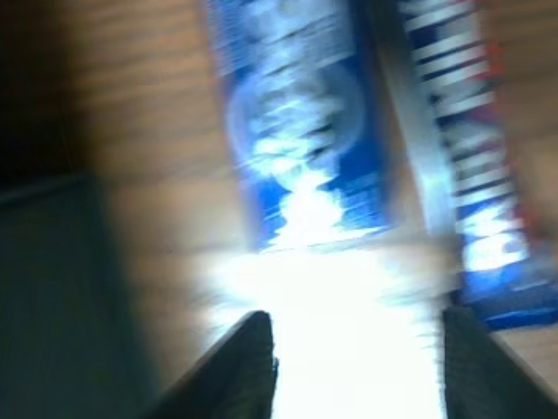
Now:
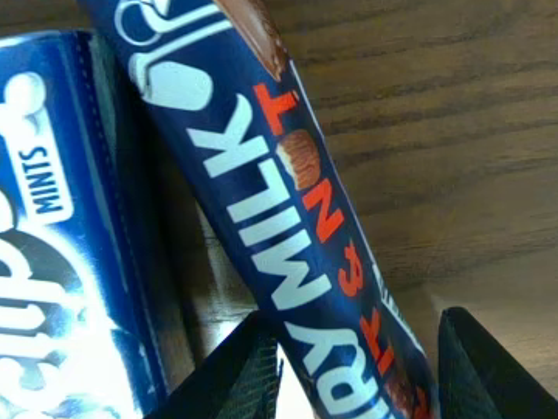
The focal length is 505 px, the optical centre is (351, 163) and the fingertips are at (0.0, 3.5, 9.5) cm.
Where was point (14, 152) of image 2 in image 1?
[317, 18]
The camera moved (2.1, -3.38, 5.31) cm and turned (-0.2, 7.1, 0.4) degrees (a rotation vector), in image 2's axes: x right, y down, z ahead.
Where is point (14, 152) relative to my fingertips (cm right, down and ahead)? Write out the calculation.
Match in image 1: (317, 18)
Lens distortion: small
With the camera's turn undone = (317, 18) rotated by (0.2, -7.1, -0.4) degrees = (252, 14)
Disparity in x = 252 - 14 = 238 px
Pixels from centre = 252 - 351 = -99 px
Depth = (focal length · move right - pixels from centre · move ahead) / disparity = (505 · 2.1 - (-99) · 5.31) / 238 = (1060.5 - (-525.69)) / 238 = 1586.19 / 238 = 6.7 cm
Right of the camera = (x - centre x) · depth / focal length = (14 - 351) · 6.7 / 505 = -4.5 cm
Down from the camera = (y - centre y) · depth / focal length = (152 - 163) · 6.7 / 505 = -0.1 cm
From the fingertips = (right, down, depth) - fingertips = (-4.5, -0.1, 6.7) - (0.0, 3.5, 9.5) = (-4.5, -3.6, -2.8) cm
Between the fingers? no
